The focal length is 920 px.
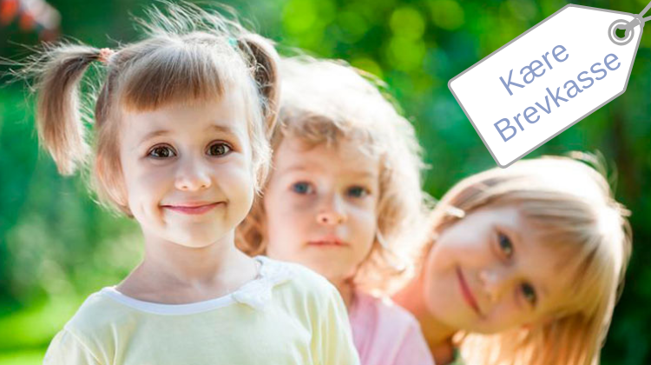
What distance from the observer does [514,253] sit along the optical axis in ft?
8.50

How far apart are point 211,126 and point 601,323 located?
5.57 feet

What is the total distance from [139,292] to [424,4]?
425cm

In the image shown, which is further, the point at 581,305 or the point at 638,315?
the point at 638,315

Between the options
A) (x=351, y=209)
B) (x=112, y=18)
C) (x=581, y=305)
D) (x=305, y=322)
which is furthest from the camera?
(x=112, y=18)

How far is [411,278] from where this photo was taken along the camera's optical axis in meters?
2.70

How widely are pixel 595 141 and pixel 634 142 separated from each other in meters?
0.20

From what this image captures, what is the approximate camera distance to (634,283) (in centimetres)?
441

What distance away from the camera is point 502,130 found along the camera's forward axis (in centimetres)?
184

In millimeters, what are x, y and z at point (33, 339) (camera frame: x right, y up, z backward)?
(-1569, -841, -4914)

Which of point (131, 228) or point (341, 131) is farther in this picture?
point (131, 228)

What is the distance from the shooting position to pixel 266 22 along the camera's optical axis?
6.37 metres

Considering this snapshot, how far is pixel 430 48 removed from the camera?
5449mm

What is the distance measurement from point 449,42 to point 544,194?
282cm

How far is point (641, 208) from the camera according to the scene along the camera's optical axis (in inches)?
180

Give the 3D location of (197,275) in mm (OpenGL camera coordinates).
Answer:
(-219, -159, -1562)

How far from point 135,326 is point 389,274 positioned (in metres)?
1.16

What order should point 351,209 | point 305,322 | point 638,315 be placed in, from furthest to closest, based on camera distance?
point 638,315 > point 351,209 > point 305,322

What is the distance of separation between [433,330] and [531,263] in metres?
0.38

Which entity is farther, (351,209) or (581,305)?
(581,305)

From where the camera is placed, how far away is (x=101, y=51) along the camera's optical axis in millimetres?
1612

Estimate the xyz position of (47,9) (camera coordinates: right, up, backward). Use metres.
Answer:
(-0.99, 0.62, -3.25)

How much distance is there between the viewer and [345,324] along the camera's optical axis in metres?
1.77
